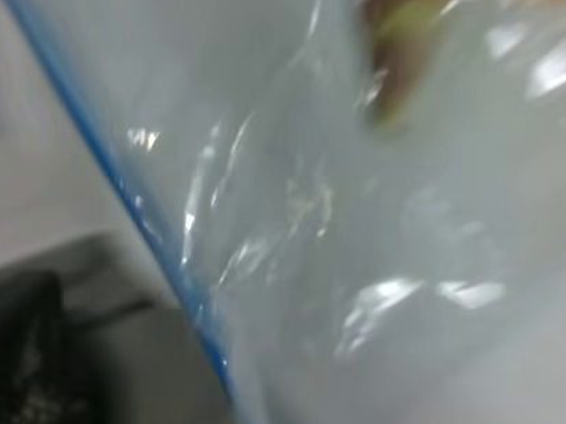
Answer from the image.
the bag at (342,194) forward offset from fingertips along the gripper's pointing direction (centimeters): 21.6
